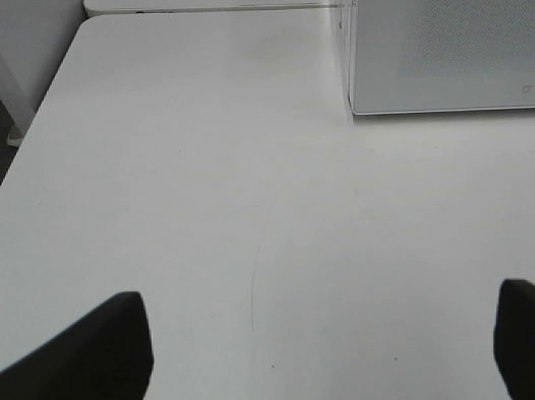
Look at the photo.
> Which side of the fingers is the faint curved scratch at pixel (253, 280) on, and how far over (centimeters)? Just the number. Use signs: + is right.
-5.4
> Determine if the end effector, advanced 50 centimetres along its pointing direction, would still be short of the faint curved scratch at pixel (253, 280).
no
